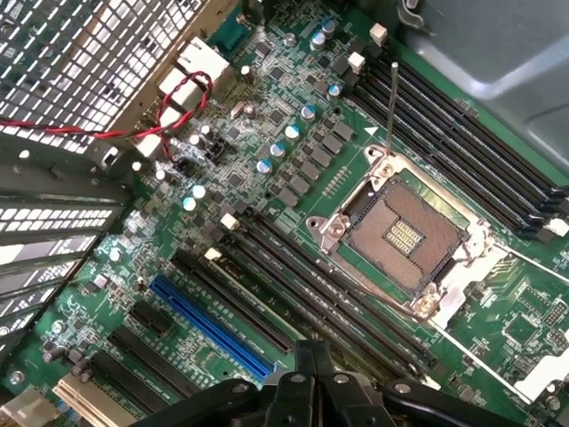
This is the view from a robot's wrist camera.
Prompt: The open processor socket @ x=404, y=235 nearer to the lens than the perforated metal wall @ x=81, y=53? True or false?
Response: false

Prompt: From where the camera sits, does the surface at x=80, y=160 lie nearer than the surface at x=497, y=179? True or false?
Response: true

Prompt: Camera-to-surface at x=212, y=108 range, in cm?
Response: about 21.6 cm

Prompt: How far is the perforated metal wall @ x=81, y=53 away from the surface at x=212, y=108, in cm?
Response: about 8.9 cm

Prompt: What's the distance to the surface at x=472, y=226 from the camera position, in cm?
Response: about 21.3 cm

